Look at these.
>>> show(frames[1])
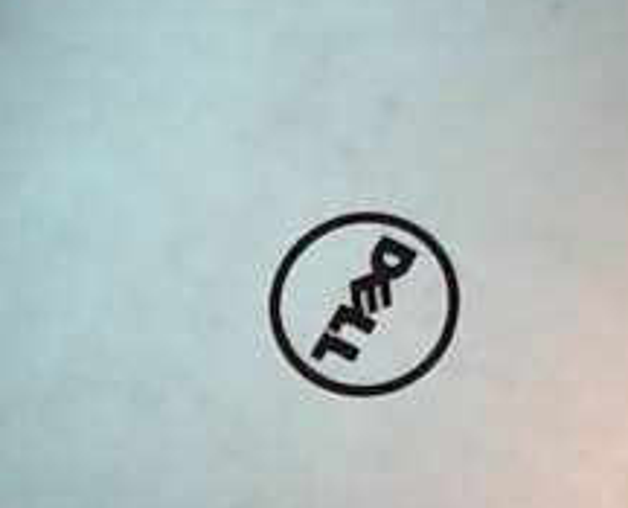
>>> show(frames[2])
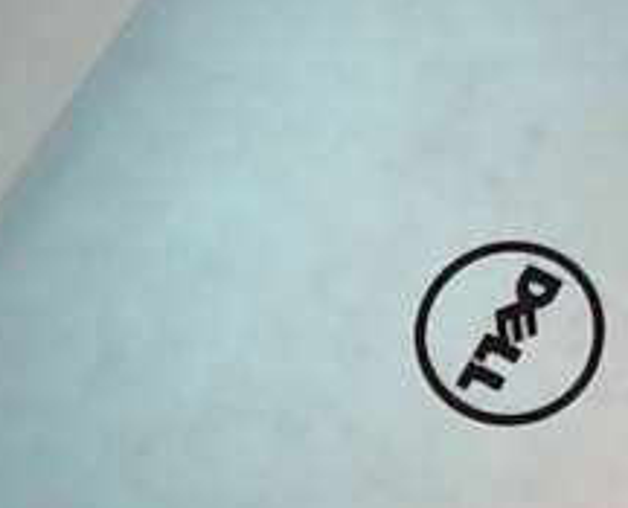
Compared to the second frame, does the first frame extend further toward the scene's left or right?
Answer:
Right
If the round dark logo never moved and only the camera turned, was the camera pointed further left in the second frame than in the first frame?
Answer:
Yes
